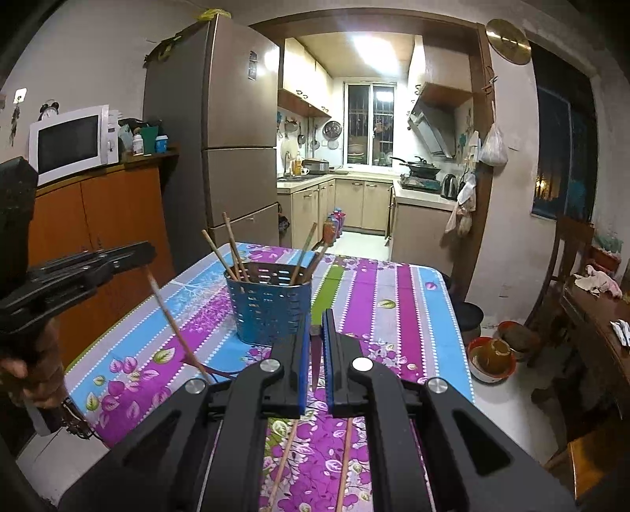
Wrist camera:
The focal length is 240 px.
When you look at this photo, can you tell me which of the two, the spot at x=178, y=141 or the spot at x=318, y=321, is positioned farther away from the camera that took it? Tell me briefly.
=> The spot at x=178, y=141 is deeper.
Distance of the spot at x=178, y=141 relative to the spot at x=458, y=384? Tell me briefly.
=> roughly 52 inches
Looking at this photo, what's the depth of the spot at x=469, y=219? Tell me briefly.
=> It's about 52 inches away.
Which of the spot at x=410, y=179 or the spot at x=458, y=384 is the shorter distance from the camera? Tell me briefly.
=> the spot at x=458, y=384
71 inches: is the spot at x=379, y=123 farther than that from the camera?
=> Yep
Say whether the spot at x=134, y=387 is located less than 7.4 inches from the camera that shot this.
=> Nope
